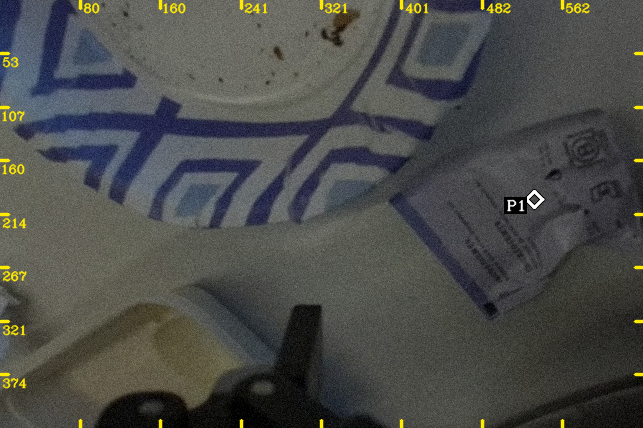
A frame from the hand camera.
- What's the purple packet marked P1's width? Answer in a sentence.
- It measures about 7.4 cm.
